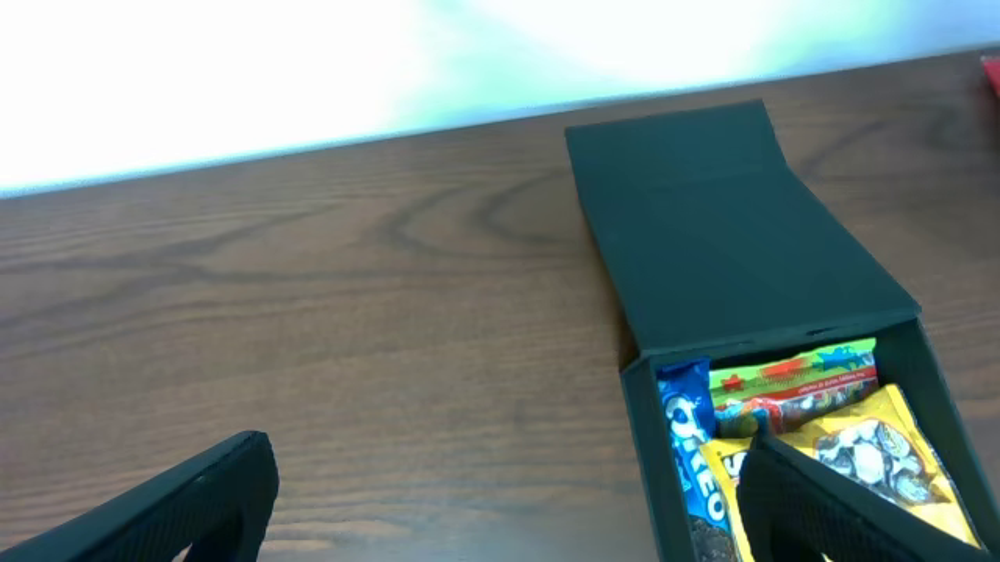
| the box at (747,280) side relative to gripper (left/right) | right |
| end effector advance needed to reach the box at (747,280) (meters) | 0.273 |
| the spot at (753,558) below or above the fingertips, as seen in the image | below |
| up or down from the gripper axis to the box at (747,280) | down |
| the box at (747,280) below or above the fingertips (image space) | above |
